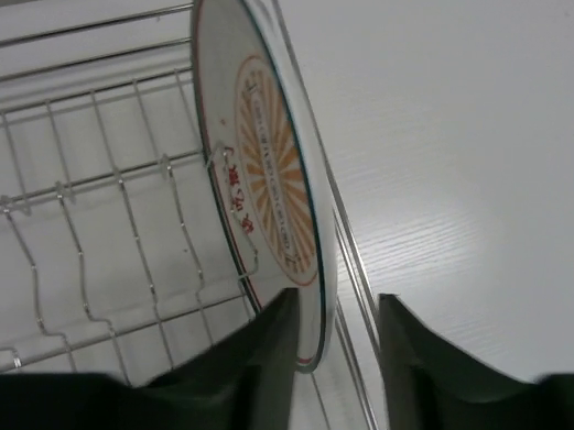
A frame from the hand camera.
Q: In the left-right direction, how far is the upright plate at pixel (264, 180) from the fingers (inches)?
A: Looks like 1.6 inches left.
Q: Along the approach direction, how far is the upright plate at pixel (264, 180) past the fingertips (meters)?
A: 0.110 meters along the approach axis.
